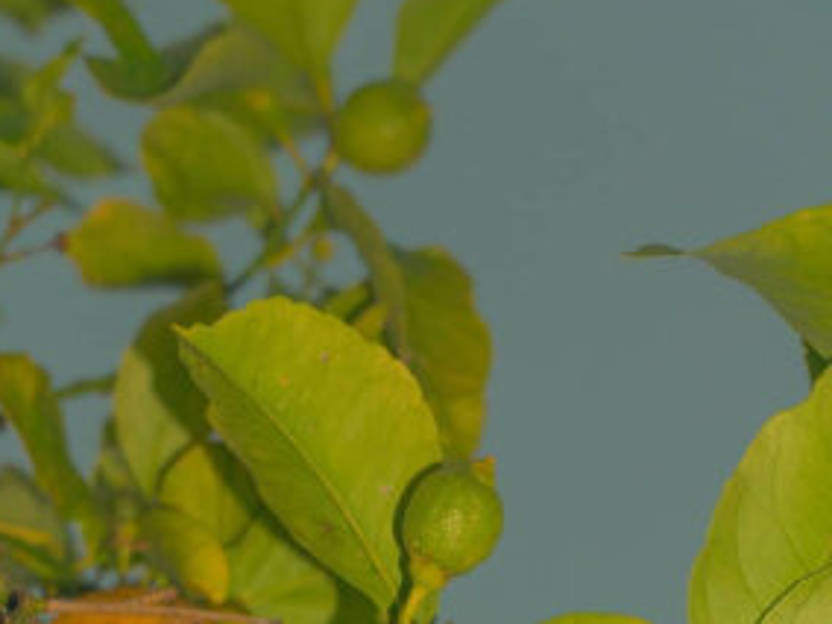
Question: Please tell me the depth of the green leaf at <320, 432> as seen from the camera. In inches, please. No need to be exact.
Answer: 28 inches

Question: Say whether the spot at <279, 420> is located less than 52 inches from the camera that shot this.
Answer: yep

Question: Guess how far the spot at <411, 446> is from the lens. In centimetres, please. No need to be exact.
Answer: 71 centimetres

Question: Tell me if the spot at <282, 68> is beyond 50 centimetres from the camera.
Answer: yep

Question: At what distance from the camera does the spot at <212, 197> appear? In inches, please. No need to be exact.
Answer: 38 inches

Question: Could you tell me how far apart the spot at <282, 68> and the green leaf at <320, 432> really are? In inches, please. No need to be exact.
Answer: 11 inches

